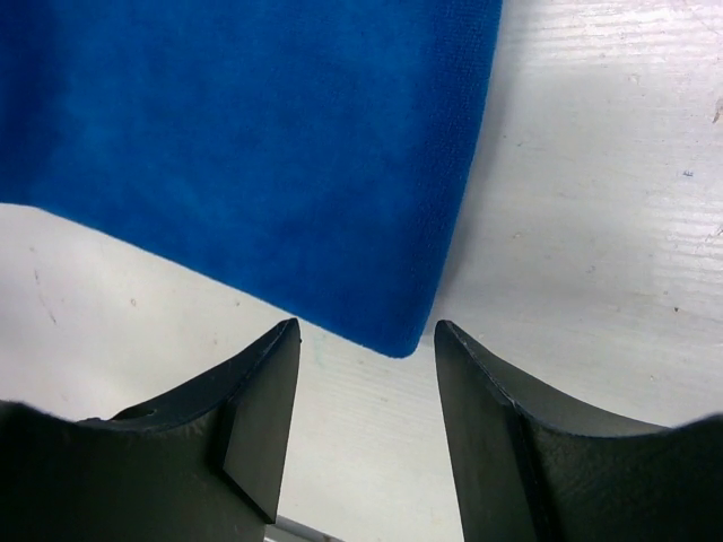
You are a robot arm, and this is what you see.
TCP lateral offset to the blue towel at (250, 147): 2.0 inches left
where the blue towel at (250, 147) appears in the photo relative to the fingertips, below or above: above
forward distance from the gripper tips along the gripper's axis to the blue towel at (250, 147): 3.3 inches
